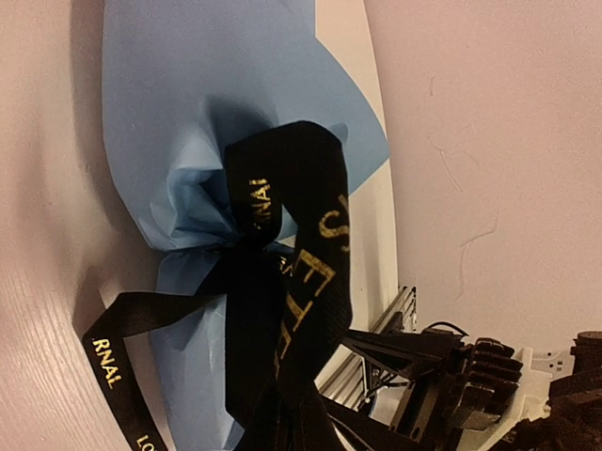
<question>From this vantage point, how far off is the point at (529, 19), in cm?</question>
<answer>Roughly 44.9 cm</answer>
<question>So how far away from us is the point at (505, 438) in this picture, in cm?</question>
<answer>Roughly 15.0 cm</answer>
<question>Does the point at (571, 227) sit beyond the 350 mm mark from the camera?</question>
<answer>Yep</answer>
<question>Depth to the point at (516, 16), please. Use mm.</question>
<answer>Roughly 463 mm</answer>
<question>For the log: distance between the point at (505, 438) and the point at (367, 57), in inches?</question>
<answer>Roughly 25.2 in</answer>
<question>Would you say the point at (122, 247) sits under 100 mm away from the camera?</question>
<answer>Nope</answer>
